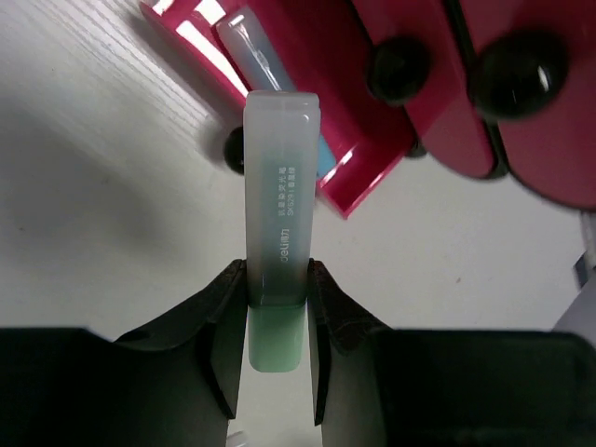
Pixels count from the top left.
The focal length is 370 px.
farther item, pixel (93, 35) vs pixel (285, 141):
Pixel (93, 35).
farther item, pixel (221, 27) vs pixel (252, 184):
Pixel (221, 27).
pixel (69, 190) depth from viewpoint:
209 mm.
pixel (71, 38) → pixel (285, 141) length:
153 mm.
